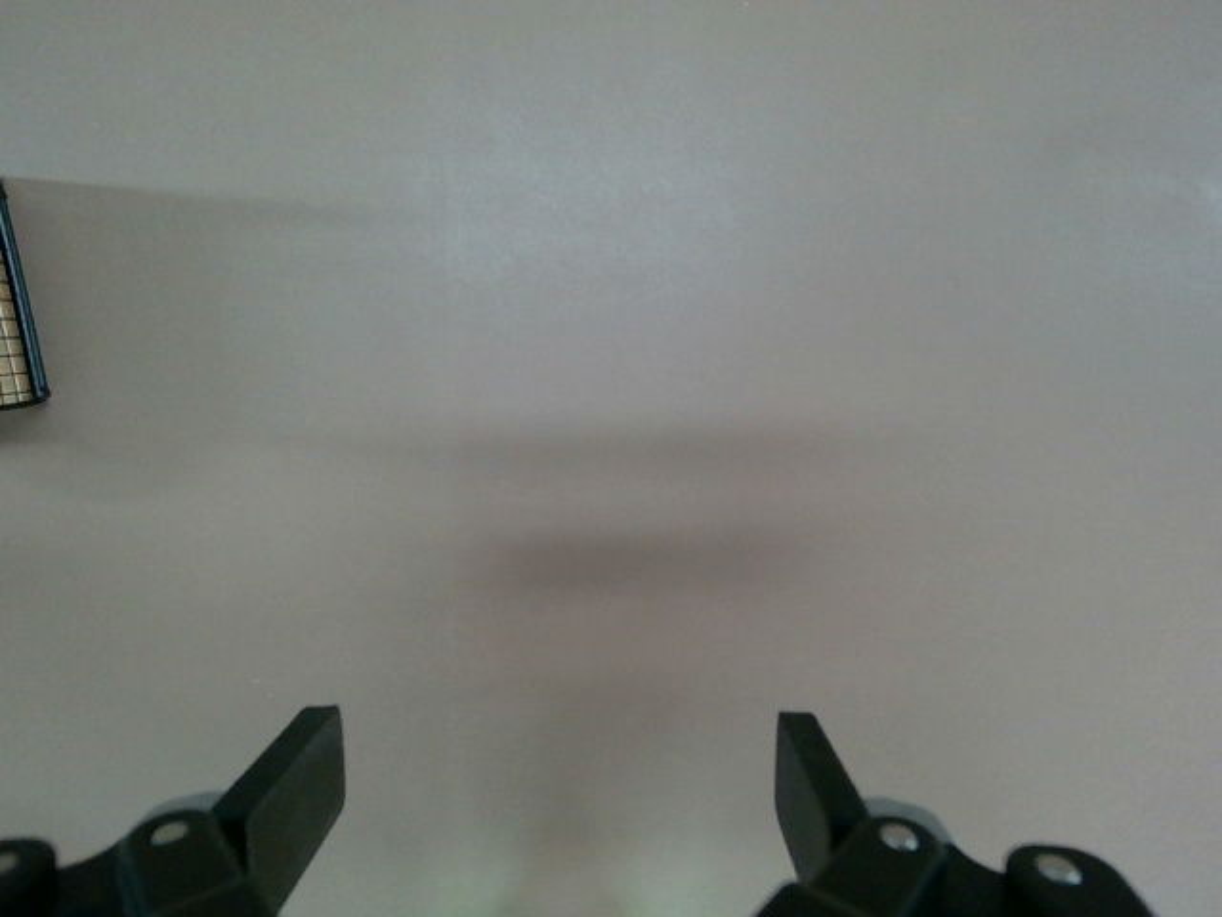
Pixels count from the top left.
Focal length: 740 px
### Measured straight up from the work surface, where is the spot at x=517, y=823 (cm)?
0.0 cm

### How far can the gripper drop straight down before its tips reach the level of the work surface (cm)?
39.4 cm

